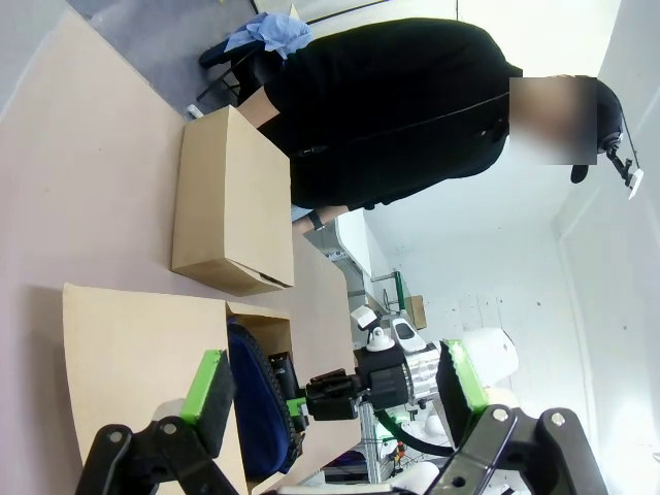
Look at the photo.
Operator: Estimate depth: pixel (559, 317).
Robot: About 317.4 centimeters
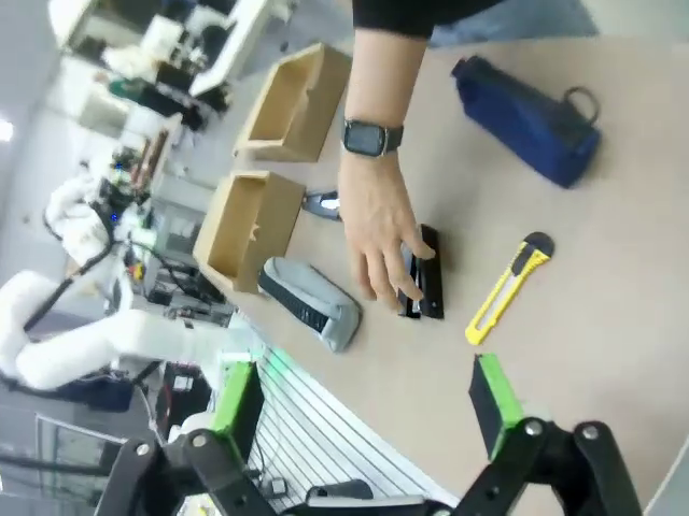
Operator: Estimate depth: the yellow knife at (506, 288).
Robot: About 41.3 centimeters
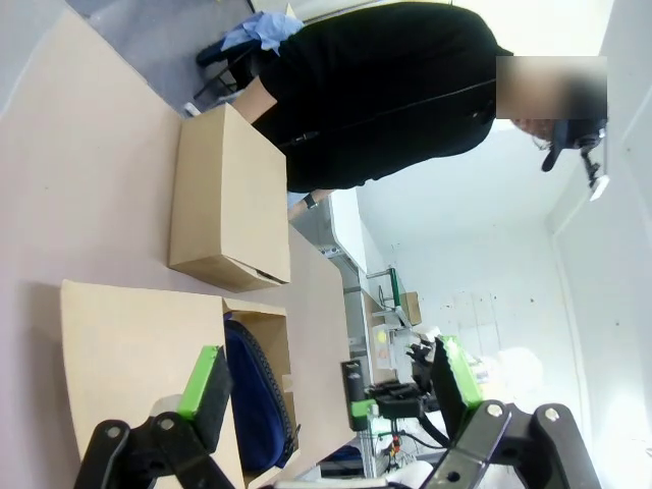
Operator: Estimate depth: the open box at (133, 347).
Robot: About 29.6 centimeters
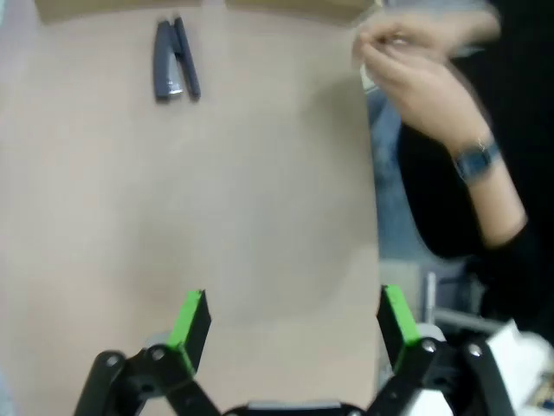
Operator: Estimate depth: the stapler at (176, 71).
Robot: About 35.6 centimeters
